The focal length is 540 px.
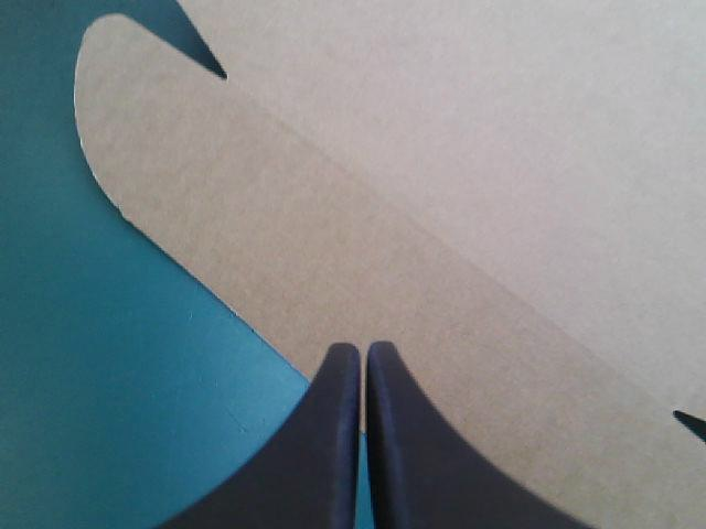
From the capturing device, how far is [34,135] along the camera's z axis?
347mm

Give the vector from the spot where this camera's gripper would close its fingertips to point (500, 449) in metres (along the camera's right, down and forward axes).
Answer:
(0.071, 0.070, 0.145)

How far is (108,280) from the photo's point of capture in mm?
309

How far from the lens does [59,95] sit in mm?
357

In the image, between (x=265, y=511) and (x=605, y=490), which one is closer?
(x=265, y=511)

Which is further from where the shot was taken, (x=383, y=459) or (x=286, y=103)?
(x=286, y=103)

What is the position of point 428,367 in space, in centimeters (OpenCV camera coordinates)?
(4.0, 6.7, 28.3)

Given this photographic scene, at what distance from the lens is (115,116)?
0.348m

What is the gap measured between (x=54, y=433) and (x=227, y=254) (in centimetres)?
12.5

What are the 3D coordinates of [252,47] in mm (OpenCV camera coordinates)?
(-67, -128, 367)

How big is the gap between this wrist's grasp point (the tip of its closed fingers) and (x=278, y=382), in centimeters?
17.3

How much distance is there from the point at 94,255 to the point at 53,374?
0.222ft

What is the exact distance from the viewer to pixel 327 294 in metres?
0.305

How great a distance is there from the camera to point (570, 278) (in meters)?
0.302

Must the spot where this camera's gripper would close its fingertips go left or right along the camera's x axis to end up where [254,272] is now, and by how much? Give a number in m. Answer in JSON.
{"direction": "left", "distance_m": 0.056}

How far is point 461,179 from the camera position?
0.327m

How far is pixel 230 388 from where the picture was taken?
0.285m

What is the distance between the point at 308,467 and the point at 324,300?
0.231m

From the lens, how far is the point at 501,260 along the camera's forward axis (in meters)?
0.307

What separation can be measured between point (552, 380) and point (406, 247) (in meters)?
0.102

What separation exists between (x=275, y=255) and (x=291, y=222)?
22mm

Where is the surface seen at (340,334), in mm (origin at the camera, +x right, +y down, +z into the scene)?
(-6, 51, 292)

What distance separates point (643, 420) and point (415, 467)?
0.246 meters

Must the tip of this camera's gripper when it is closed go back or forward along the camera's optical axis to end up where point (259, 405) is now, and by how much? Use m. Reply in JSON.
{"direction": "forward", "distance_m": 0.159}

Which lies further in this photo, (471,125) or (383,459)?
(471,125)
